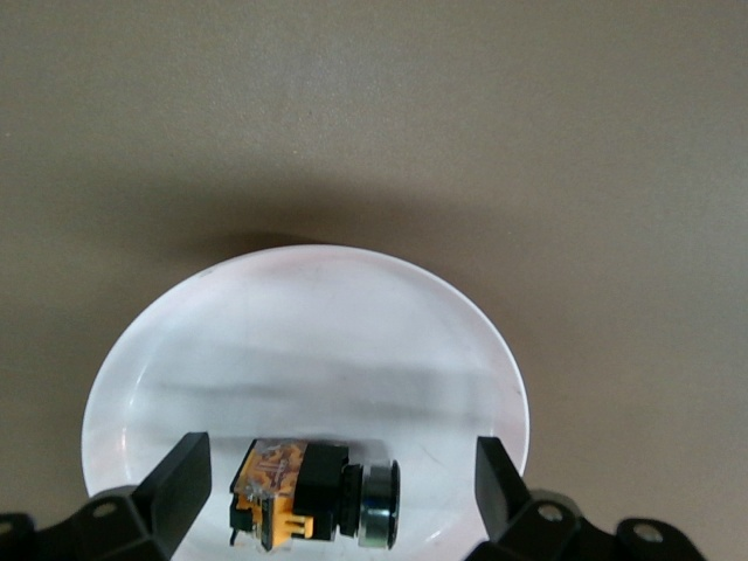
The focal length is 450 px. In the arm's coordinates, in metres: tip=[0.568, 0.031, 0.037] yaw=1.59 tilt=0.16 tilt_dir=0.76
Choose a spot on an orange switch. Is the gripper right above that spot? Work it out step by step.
Orange switch: pixel (306, 489)
Where the gripper would land: (341, 394)
Gap right in the picture ~ -0.015 m
Gap up in the picture ~ -0.024 m
Picture right, in the arm's axes = (cos(yaw), sin(yaw)) = (cos(1.59), sin(1.59)) = (-0.019, 1.000)
Picture up, in the arm's axes = (-sin(yaw), cos(yaw)) = (-1.000, -0.019)
Move = gap right * picture right + gap up * picture up = -0.015 * (-0.019, 1.000) + (-0.024) * (-1.000, -0.019) = (0.024, -0.015) m
New position = tip + move = (0.568, 0.031) + (0.024, -0.015) = (0.592, 0.016) m
Length of the move = sqrt(0.024**2 + (-0.015)**2) = 0.028 m
Lined up (within 0.02 m)? 0.028 >= 0.02, so no
